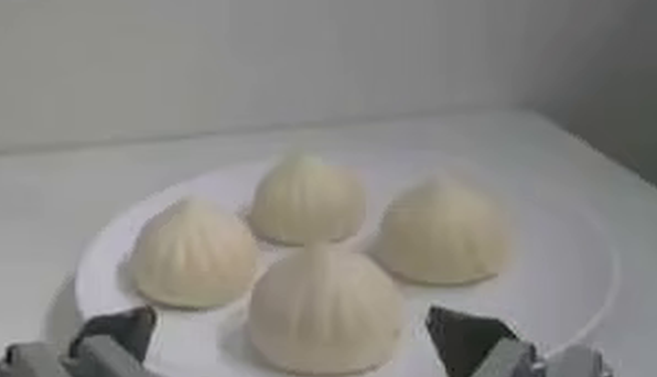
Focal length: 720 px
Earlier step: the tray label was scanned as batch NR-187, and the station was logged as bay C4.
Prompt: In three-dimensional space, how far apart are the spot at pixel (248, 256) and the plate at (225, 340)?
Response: Around 5.5 cm

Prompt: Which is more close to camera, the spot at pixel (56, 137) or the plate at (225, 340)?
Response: The plate at (225, 340)

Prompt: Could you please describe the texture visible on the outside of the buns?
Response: They have folded pleats that run up the sides and gather at a peak on top.

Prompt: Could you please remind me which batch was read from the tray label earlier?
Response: The batch read from the tray label was NR-187.

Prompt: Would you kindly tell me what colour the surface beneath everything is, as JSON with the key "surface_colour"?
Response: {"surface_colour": "white"}

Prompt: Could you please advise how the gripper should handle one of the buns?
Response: Please grip it gently around its sides with light force, as it may be soft and could be squashed.

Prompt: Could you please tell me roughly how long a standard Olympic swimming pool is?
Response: 50 metres

